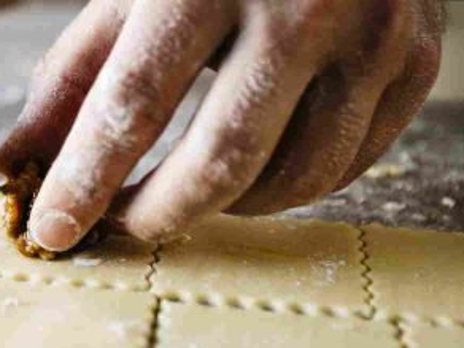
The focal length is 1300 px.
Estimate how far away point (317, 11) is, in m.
0.338
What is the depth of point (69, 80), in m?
0.374
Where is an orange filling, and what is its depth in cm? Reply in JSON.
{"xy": [21, 210], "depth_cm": 38.6}
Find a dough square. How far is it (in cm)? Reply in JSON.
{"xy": [21, 340], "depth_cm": 34.7}
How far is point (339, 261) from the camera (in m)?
0.387
